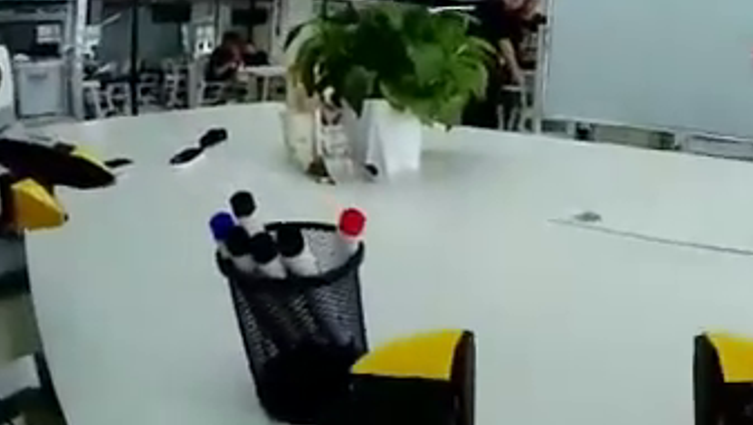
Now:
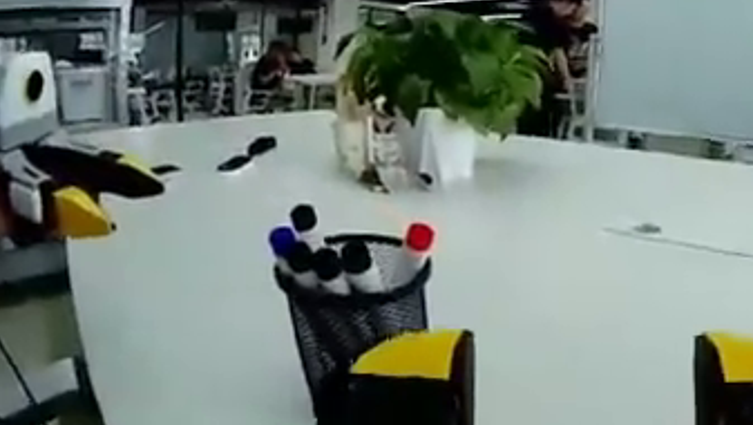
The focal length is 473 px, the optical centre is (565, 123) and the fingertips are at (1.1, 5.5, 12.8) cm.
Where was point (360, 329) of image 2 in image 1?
[297, 312]
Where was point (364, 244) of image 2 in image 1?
[300, 230]
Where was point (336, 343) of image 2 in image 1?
[275, 326]
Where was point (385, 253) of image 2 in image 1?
[321, 239]
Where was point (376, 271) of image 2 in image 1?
[310, 255]
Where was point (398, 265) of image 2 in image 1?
[333, 250]
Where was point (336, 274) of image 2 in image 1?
[272, 257]
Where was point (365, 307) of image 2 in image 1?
[300, 290]
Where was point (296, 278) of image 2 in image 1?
[235, 262]
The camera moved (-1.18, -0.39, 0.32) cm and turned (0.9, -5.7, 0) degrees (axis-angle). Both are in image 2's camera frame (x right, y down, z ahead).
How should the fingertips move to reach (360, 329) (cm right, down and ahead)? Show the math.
Same point in image 1: (297, 312)
Lens distortion: too large to triangulate
Estimated depth ≈ 19.6 cm
Right of the camera ≈ -9.9 cm
Down from the camera ≈ 9.9 cm
Offset = (right, down, depth) − fingertips = (-9.9, 9.9, 19.6) − (1.1, 5.5, 12.8) = (-11.0, 4.4, 6.8) cm
Between the fingers? no
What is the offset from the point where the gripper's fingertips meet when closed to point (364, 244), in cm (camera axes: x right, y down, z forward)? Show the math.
Same point in image 1: (300, 230)
Lens distortion: too large to triangulate
Estimated depth ≈ 19.5 cm
Right of the camera ≈ -9.1 cm
Down from the camera ≈ 5.5 cm
Offset = (right, down, depth) − fingertips = (-9.1, 5.5, 19.5) − (1.1, 5.5, 12.8) = (-10.2, 0.0, 6.7) cm
Between the fingers? no
